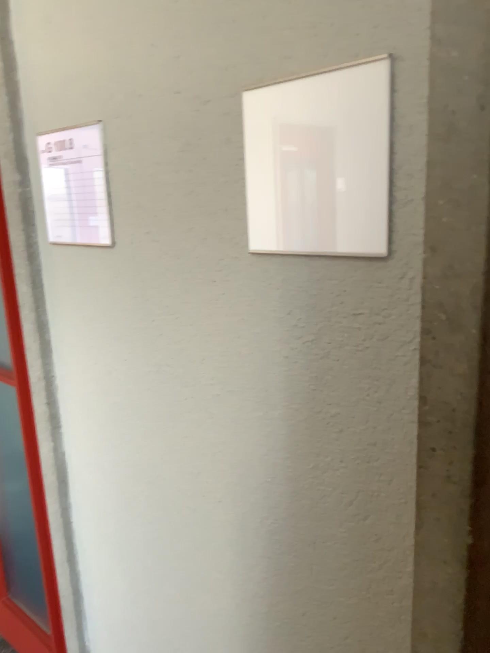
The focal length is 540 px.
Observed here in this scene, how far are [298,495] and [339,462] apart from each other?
0.10 metres

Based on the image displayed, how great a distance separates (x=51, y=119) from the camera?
1042 millimetres

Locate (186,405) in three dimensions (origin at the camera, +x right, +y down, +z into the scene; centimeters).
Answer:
(-10, 15, 93)

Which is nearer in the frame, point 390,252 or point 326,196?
point 390,252

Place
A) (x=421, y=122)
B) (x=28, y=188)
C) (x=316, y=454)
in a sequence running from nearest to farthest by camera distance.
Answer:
(x=421, y=122) < (x=316, y=454) < (x=28, y=188)

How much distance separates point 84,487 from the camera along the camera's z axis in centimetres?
124

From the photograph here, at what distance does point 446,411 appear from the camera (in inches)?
22.3

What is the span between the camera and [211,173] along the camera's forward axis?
0.79 metres

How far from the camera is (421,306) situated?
572 mm

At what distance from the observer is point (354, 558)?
74 cm

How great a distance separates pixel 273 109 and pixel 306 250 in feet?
0.60

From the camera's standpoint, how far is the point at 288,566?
2.72 feet

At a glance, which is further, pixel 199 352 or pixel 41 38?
pixel 41 38

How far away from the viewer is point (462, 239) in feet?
1.71

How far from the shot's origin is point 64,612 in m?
1.43

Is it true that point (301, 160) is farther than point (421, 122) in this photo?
Yes

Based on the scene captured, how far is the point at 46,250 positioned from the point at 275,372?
629 mm

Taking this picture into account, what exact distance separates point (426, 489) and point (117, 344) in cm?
64

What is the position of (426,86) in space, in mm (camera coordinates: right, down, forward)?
(179, -228, 530)

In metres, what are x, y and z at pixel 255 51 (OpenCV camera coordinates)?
(0.01, -0.34, 0.69)

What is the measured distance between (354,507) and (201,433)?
30cm

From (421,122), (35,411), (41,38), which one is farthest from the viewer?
(35,411)

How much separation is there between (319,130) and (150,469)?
699 mm
